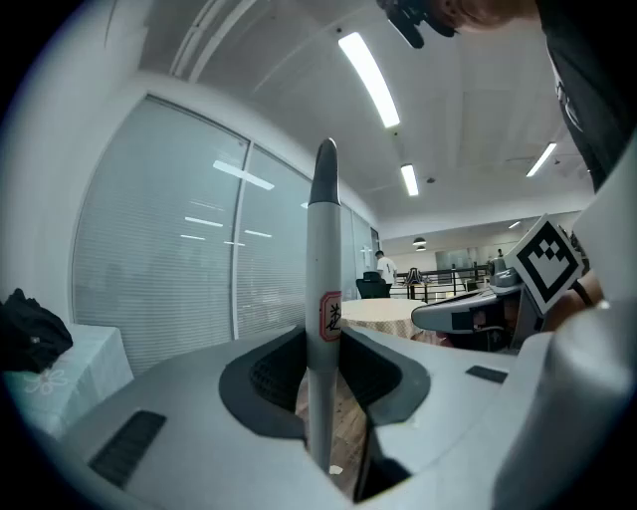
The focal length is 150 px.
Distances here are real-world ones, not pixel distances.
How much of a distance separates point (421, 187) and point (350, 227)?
2.659m

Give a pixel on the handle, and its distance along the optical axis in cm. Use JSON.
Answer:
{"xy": [322, 290], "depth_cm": 8.9}

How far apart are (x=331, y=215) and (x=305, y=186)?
1.921 m

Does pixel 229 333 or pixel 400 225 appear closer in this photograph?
pixel 229 333

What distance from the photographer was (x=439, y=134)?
195.8cm

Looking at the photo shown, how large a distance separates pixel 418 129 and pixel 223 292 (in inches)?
146.43

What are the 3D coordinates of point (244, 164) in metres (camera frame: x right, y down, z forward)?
(-0.684, -0.804, 1.160)

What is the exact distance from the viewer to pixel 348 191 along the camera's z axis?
286.1 centimetres

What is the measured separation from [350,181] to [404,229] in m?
2.232

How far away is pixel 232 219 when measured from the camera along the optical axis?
42.10 inches

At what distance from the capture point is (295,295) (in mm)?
1513

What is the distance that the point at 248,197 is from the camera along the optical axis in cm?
118.8

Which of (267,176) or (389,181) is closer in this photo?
(267,176)

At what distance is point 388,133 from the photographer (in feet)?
7.125

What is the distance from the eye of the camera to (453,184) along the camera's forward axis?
3.106 m

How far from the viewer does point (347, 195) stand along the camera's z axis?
2799 millimetres

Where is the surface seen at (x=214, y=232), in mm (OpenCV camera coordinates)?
(-765, -154, 956)
